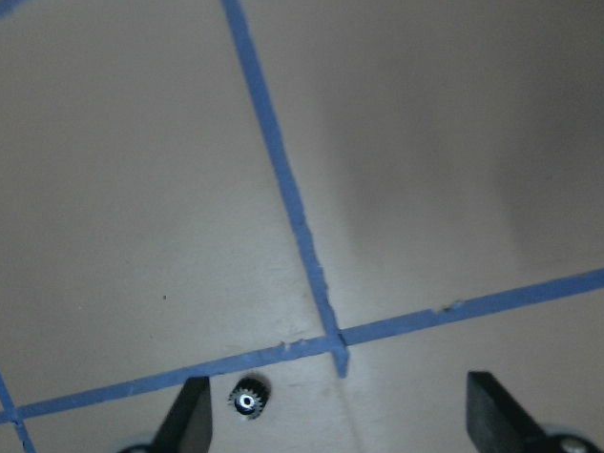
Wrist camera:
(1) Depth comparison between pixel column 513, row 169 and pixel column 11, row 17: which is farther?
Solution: pixel column 11, row 17
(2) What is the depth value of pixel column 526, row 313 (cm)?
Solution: 24.7 centimetres
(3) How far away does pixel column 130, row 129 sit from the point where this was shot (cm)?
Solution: 28.2 centimetres
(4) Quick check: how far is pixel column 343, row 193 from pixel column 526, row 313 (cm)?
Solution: 12.2 centimetres
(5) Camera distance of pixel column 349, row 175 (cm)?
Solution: 25.6 centimetres
